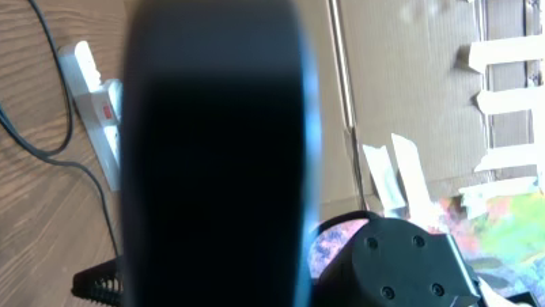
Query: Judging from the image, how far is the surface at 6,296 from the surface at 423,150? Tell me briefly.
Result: About 970 mm, straight-line.
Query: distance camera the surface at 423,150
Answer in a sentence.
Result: It's about 1097 mm away.
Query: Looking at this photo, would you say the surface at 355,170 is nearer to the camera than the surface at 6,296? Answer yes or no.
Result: no
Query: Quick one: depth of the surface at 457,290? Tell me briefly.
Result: Approximately 237 mm.
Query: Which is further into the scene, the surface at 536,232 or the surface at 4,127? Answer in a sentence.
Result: I think the surface at 536,232.
